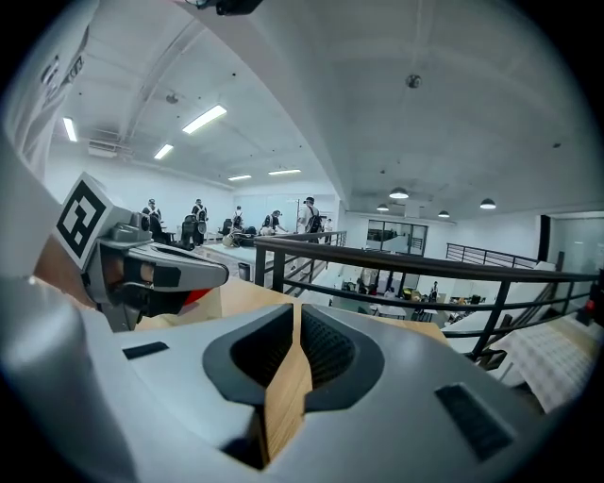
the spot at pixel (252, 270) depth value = 2.505 metres
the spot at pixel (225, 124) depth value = 2.930 metres
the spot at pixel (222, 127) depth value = 3.019 metres
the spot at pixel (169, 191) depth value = 3.717 metres
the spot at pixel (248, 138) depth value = 3.638 metres
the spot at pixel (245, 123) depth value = 2.954 metres
